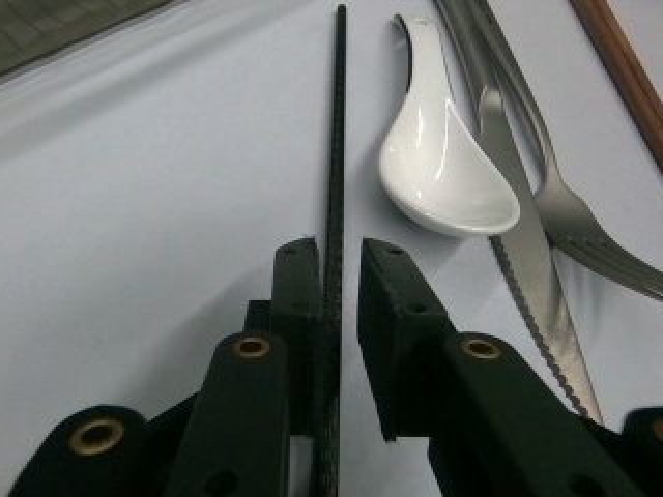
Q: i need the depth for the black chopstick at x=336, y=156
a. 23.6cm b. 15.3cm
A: b.
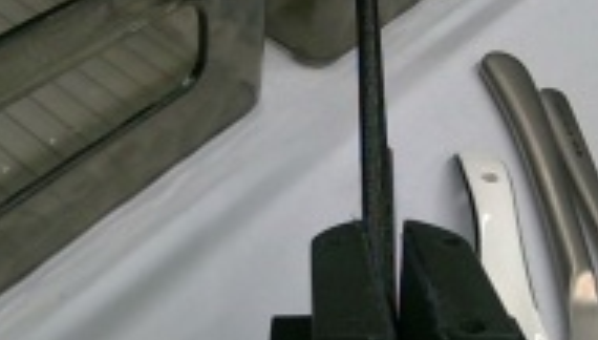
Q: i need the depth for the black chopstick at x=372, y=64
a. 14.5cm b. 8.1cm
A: a.
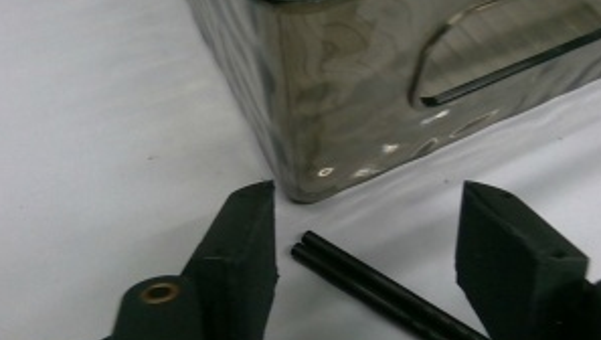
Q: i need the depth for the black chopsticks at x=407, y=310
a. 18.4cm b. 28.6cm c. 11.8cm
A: c.
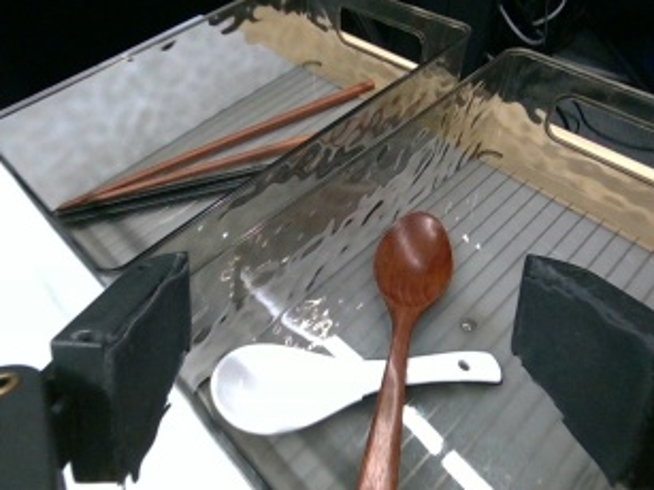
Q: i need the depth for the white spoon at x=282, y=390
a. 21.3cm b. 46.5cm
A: a.
